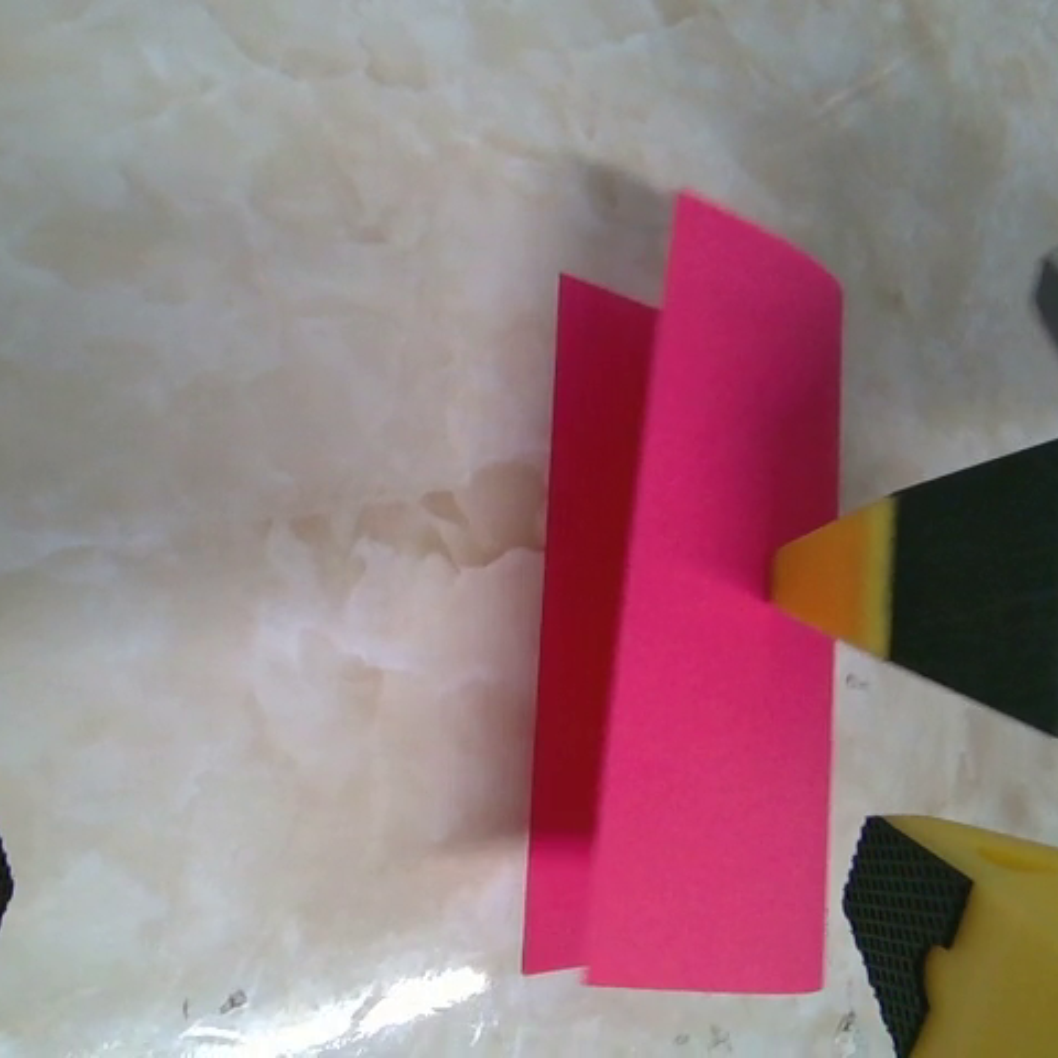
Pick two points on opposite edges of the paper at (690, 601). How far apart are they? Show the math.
Physical span ≈ 19.8 cm
Edges: (672, 989), (709, 205)
Apparent span = √((709 − 672)² + (989 − 205)²) = 785 px
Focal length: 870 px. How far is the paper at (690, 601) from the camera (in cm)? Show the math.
Distance from the camera = focal length × physical span / apparent span = 870 × 19.8 / 785 = 21.9 cm
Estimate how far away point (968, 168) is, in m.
0.382
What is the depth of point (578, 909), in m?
0.229
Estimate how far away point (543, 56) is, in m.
0.254
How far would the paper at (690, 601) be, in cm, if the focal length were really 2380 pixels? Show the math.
Distance from the camera = focal length × physical span / apparent span = 2380 × 19.8 / 785 = 60.0 cm
